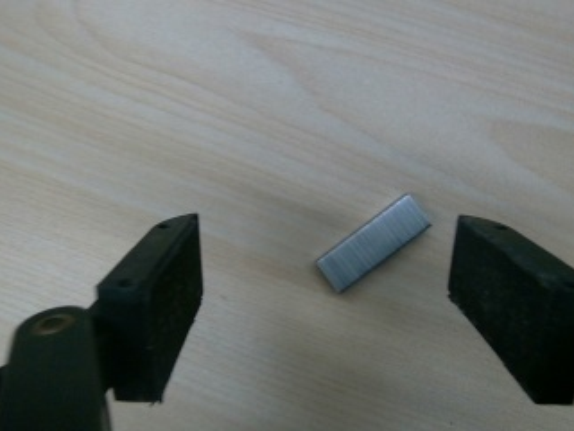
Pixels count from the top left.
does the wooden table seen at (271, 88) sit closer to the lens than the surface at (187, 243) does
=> No.
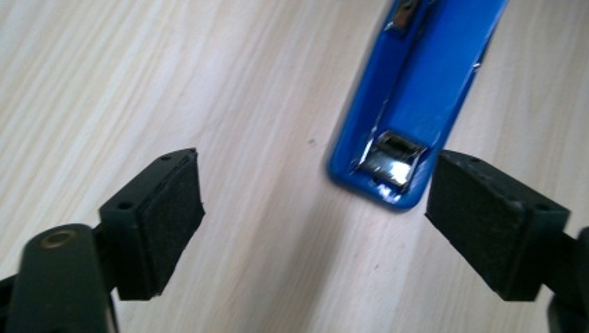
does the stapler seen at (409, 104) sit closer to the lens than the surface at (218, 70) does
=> Yes.
